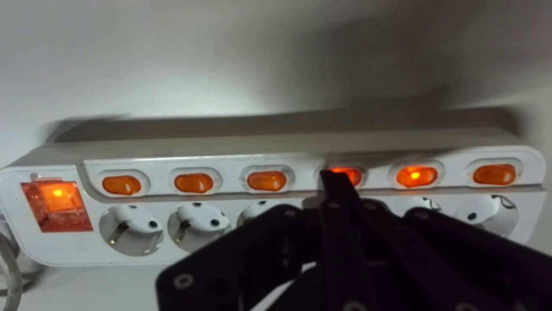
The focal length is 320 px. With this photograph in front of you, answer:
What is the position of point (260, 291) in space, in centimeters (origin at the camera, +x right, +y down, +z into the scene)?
(-0.6, 4.6, 10.8)

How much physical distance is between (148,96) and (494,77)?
0.21 metres

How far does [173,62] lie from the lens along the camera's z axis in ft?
0.62

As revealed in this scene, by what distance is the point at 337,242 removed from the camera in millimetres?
97

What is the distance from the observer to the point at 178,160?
0.578 feet

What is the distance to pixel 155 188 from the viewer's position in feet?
0.61

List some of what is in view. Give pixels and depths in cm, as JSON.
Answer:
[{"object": "wide end switch", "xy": [60, 196], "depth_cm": 18.5}]

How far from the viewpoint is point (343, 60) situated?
186 millimetres

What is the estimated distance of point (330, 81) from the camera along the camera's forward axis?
0.19 meters

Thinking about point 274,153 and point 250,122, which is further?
point 250,122

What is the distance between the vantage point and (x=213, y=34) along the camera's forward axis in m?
0.18

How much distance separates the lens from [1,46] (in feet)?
0.61

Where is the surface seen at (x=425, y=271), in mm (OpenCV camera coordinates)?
(39, 30, 84)

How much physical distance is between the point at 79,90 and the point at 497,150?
246mm

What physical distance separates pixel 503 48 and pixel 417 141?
0.07 metres

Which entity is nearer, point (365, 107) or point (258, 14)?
point (258, 14)

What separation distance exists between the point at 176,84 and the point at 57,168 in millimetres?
81

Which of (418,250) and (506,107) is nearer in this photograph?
(418,250)
